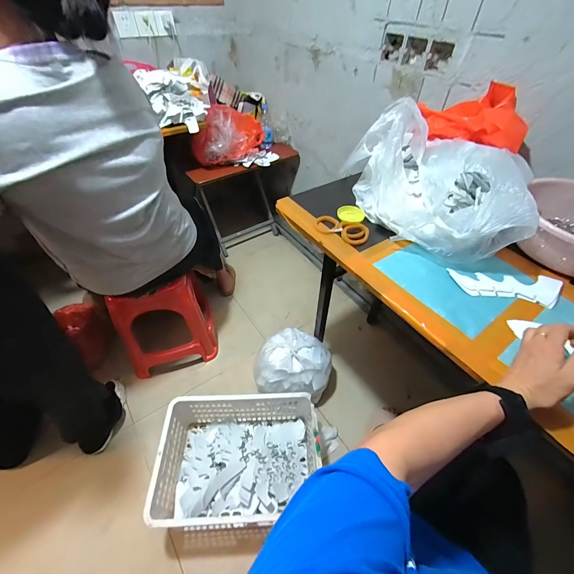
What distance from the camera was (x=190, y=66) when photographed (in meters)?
1.386

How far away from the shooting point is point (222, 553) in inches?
32.39

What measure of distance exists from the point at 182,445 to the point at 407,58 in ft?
4.871

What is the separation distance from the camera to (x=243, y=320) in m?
1.406

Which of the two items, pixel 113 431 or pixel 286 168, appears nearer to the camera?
pixel 113 431

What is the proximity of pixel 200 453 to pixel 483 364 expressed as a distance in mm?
893

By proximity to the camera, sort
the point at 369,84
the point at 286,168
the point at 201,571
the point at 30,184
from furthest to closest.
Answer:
1. the point at 286,168
2. the point at 369,84
3. the point at 201,571
4. the point at 30,184

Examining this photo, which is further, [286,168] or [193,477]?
[286,168]

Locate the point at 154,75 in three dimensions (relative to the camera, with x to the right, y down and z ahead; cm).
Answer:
(-50.3, -80.4, 108.5)

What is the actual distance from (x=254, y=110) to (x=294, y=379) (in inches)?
55.07

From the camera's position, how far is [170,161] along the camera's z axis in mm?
1311

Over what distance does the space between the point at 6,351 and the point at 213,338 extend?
661 mm

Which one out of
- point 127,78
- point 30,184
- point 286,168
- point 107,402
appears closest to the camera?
point 30,184

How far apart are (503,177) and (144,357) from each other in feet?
3.994

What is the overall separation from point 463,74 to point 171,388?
145.8 centimetres

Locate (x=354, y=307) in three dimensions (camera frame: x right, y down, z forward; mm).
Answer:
(336, 104, 1421)

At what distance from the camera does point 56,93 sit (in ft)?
1.735

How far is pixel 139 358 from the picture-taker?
110.5cm

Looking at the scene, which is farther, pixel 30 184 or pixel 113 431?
pixel 113 431

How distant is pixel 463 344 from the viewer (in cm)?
48.3

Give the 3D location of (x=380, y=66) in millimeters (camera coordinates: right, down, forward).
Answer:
(329, -771, 1000)

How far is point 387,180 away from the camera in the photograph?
26.25 inches

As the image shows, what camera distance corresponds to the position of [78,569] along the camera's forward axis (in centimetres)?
81.9
